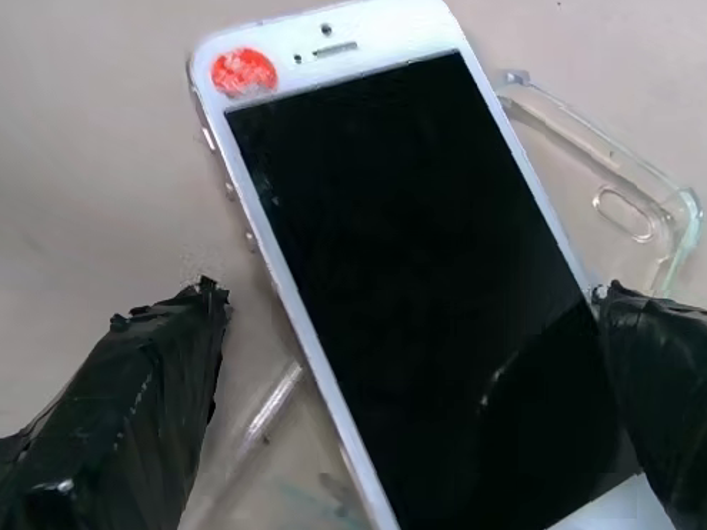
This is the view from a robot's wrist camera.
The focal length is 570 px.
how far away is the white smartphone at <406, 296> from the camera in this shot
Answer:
~10.0 cm
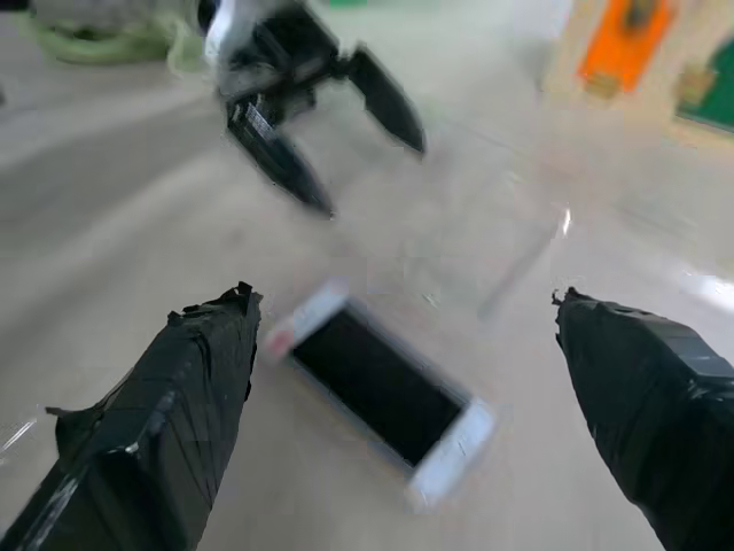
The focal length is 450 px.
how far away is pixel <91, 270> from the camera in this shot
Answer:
~26.4 cm
